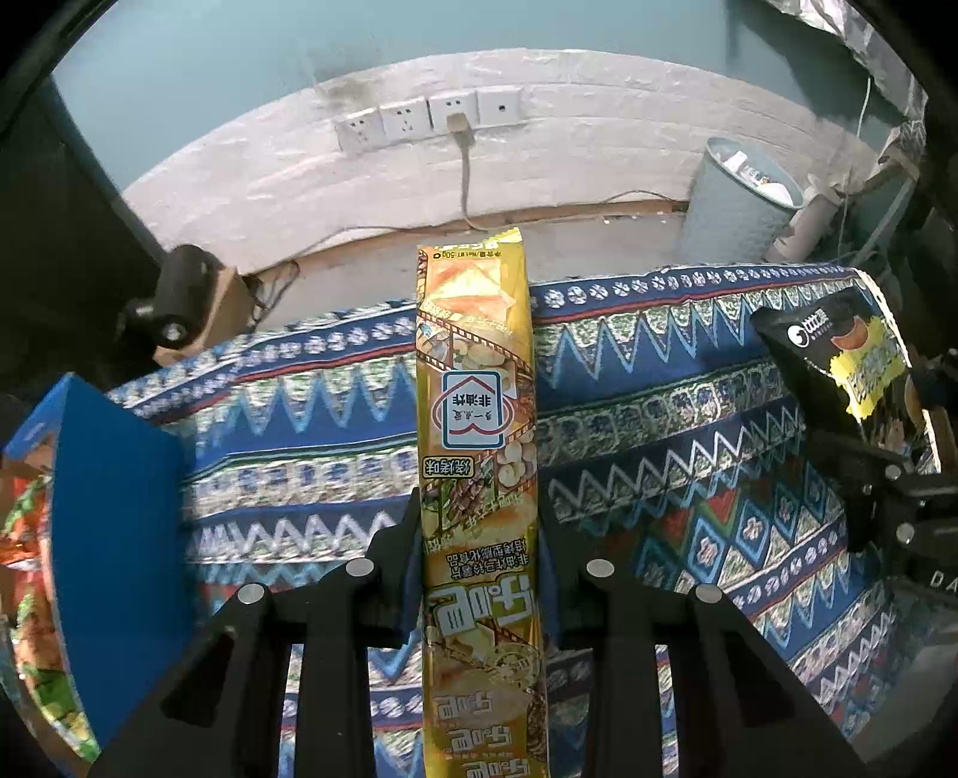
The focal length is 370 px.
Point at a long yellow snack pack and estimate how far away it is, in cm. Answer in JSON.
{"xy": [484, 679], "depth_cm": 8.0}
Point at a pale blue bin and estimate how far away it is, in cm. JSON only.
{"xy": [733, 222], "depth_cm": 50.3}
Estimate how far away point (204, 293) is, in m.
0.592
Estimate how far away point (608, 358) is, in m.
0.200
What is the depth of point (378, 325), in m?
0.202
